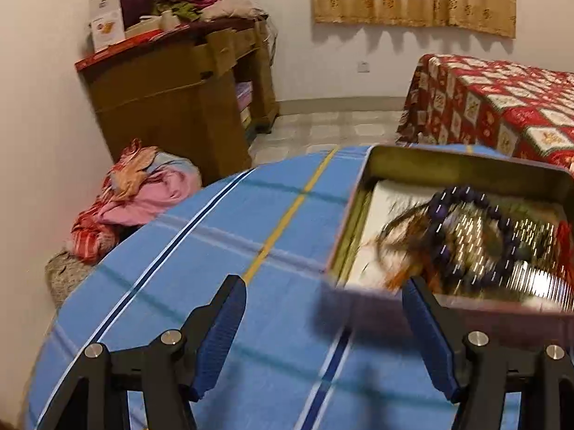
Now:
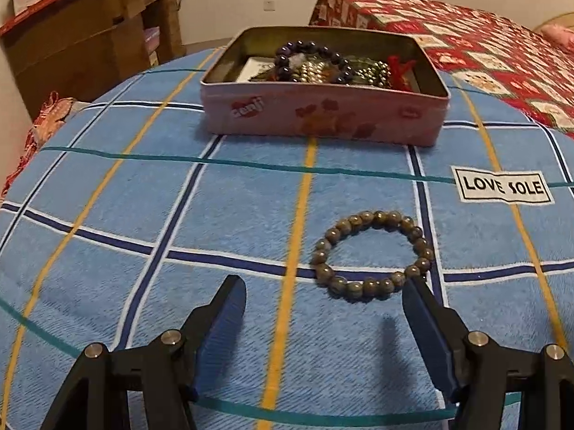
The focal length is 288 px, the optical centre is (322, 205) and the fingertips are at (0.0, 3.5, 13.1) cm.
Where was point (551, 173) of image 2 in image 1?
out of view
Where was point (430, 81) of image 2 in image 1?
out of view
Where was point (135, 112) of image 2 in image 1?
[226, 261]
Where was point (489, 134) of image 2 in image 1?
out of view
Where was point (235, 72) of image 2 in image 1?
[362, 213]
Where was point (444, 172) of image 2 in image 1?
out of view
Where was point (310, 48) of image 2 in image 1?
[464, 198]
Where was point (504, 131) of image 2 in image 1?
out of view
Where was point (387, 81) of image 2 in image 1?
[552, 254]
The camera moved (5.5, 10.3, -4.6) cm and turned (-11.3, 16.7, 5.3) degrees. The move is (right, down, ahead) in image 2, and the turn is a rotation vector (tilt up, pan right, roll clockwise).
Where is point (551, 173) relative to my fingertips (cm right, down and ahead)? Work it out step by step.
Match in image 1: out of view, so can't triangulate
Depth ≈ 19.9 cm
Right of the camera ≈ 20.9 cm
Down from the camera ≈ -3.0 cm
Offset = (right, down, depth) - fingertips = (20.9, -3.0, 19.9) - (0.0, 3.5, 13.1) = (20.9, -6.5, 6.8) cm
Is that point where the fingertips would close? no
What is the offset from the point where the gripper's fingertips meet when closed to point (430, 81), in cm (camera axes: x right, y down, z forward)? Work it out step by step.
Match in image 1: out of view, so can't triangulate
Depth ≈ 23.6 cm
Right of the camera ≈ 10.0 cm
Down from the camera ≈ -11.6 cm
Offset = (right, down, depth) - fingertips = (10.0, -11.6, 23.6) - (0.0, 3.5, 13.1) = (10.0, -15.1, 10.5) cm
Is that point where the fingertips would close? no
